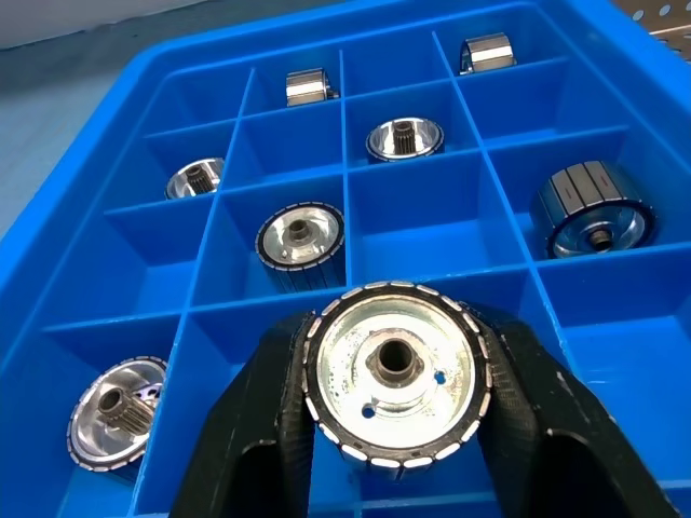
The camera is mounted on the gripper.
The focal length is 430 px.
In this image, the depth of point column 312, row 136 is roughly 206 mm.
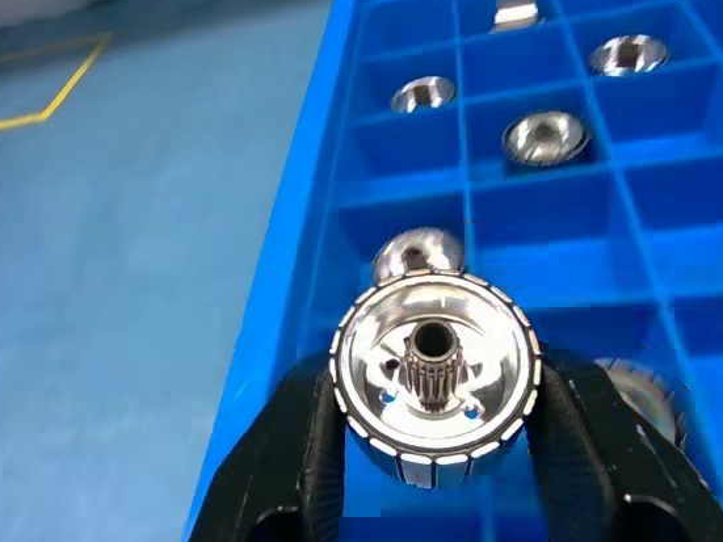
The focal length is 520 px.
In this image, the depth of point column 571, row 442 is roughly 72 mm.
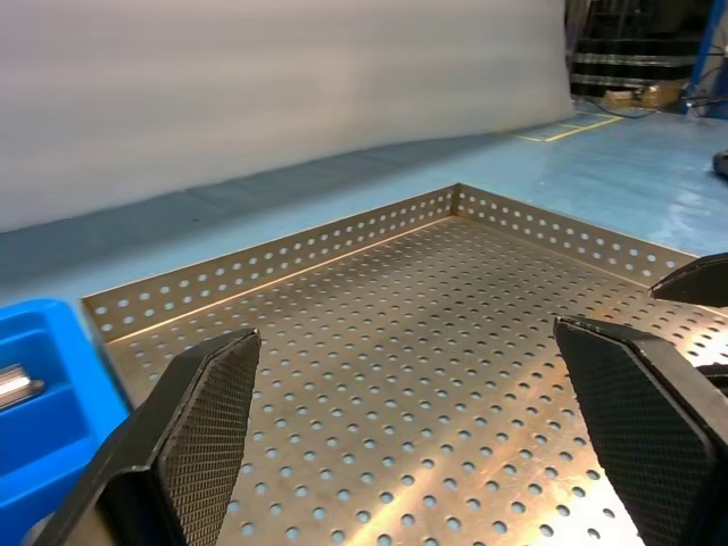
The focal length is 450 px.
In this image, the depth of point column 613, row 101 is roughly 1172 mm.
